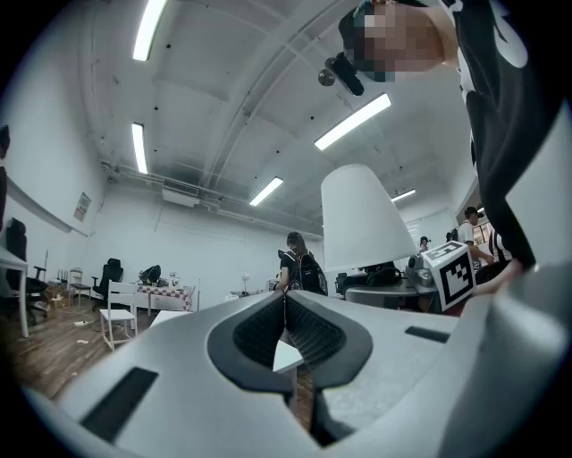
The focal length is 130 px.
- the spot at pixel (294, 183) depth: 3.64 meters
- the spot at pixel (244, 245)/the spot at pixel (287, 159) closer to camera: the spot at pixel (287, 159)
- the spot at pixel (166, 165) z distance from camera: 2.31 meters
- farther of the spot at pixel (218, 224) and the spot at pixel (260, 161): the spot at pixel (218, 224)
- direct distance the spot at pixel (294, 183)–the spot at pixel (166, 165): 3.24 meters
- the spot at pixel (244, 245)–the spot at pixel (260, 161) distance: 2.36 meters
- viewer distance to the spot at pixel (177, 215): 2.91 meters
